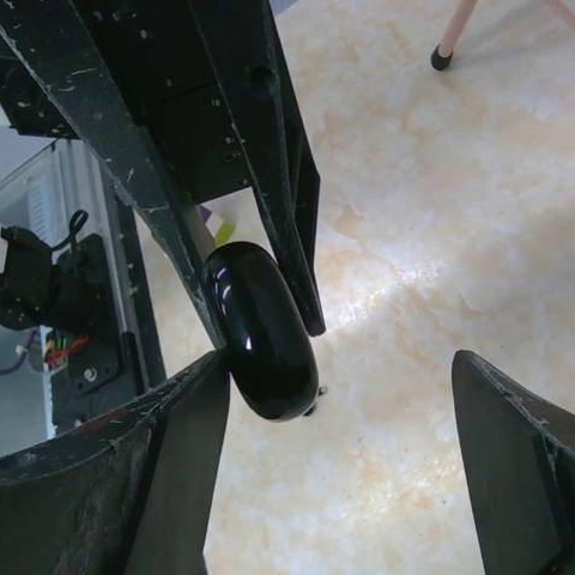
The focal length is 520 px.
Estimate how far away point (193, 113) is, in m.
0.179
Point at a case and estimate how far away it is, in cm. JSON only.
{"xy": [261, 330], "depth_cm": 13.9}
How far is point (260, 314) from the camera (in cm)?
14.1
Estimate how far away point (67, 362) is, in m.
0.590
